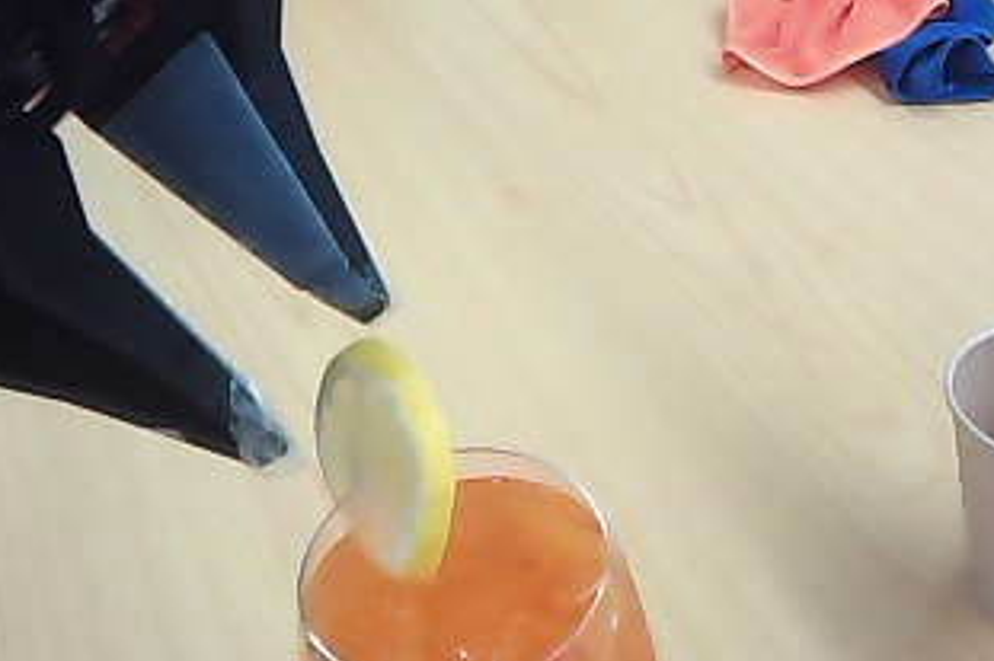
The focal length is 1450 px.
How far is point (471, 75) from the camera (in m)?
0.85
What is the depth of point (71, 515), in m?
0.61
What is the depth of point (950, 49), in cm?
75.6
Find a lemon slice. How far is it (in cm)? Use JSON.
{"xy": [381, 435], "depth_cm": 30.5}
